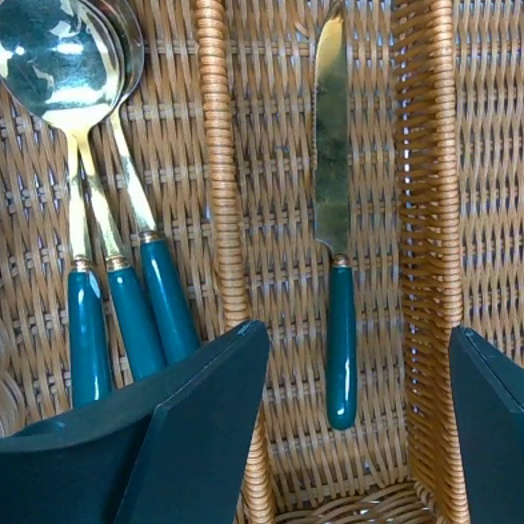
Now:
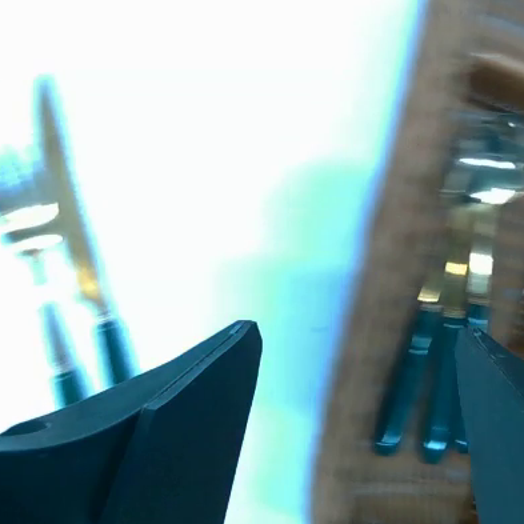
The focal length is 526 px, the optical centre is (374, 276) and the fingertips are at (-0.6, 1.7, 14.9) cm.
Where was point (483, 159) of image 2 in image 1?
[17, 46]
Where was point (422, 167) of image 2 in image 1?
out of view
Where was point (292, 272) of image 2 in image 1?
out of view
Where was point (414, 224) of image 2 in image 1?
out of view
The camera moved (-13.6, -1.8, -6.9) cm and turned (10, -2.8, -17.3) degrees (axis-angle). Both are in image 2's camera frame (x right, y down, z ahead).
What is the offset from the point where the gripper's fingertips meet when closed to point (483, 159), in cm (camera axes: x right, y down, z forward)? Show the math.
Same point in image 1: (17, 46)
Lens distortion: small
With the camera's turn undone = (17, 46) rotated by (-10, 2.8, 17.3) degrees = (139, 71)
Shift in x = 139 - 483 = -344 px
Pixels from centre = 139 - 374 = -235 px
Depth = (focal length * move right - pixels from centre * move ahead) / shift = (526 * (-13.6) - (-235) * (-6.9)) / (-344) = (-7153.6 - 1621.5) / (-344) = -8775.1 / (-344) = 25.5 cm
Right of the camera = (x - centre x) * depth / focal length = (483 - 374) * 25.5 / 526 = 5.3 cm
Down from the camera = (y - centre y) * depth / focal length = (159 - 276) * 25.5 / 526 = -5.7 cm
From the fingertips = (right, down, depth) - fingertips = (5.3, -5.7, 25.5) - (-0.6, 1.7, 14.9) = (5.9, -7.4, 10.6) cm
Between the fingers? no
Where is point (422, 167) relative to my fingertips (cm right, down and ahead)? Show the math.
Same point in image 1: out of view, so can't triangulate
Depth: about 22.1 cm
Right of the camera = (x - centre x) * depth / focal length = (422 - 374) * 22.1 / 526 = 2.0 cm
Down from the camera = (y - centre y) * depth / focal length = (167 - 276) * 22.1 / 526 = -4.6 cm
From the fingertips = (right, down, depth) - fingertips = (2.0, -4.6, 22.1) - (-0.6, 1.7, 14.9) = (2.6, -6.3, 7.2) cm
Between the fingers? no
